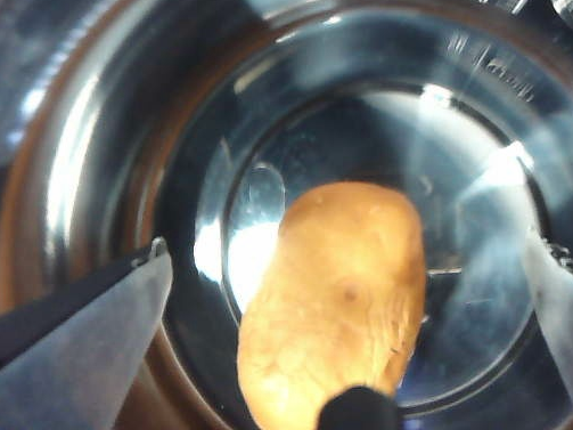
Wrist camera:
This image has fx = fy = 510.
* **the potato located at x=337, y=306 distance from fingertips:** 20 mm
